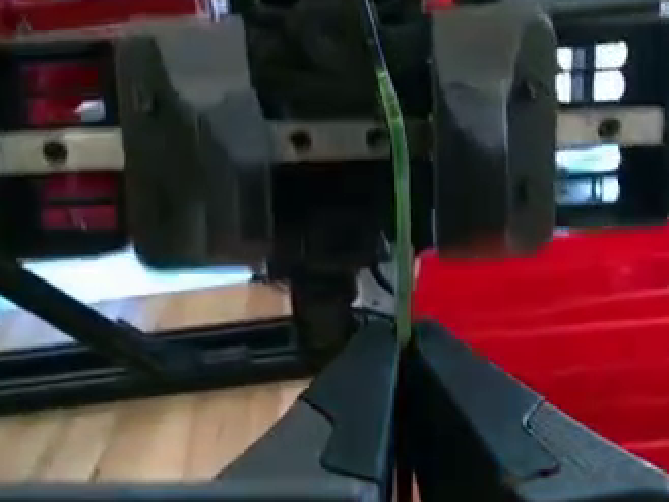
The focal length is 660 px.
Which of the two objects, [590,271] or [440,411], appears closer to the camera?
[440,411]

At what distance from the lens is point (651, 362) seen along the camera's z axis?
14.34 inches

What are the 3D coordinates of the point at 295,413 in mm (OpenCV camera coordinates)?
(-4, 17, 71)

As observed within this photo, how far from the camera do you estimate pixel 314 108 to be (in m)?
0.162

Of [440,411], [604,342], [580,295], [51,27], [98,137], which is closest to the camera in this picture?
[440,411]

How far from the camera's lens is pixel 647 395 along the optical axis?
0.373 metres

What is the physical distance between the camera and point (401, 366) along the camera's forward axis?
0.089m

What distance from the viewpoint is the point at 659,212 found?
0.566 feet

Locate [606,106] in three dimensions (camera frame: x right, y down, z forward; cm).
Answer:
(7.0, -3.7, 16.8)

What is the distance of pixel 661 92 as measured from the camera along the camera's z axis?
167 mm

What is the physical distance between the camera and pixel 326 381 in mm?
80

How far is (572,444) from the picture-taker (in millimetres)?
64

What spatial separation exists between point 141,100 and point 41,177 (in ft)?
0.133

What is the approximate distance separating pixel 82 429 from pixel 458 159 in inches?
17.66

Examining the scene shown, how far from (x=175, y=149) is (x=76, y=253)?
1.90 inches

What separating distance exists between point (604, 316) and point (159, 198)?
0.306 meters

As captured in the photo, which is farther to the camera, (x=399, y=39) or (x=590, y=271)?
(x=590, y=271)

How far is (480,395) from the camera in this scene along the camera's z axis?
0.076m

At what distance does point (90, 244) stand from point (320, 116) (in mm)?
66

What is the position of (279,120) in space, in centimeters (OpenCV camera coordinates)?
(-1.3, -3.2, 16.2)

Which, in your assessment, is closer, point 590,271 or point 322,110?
point 322,110

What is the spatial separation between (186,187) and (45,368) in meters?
0.486

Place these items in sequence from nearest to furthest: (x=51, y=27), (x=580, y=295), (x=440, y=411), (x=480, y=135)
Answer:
(x=440, y=411) → (x=480, y=135) → (x=580, y=295) → (x=51, y=27)
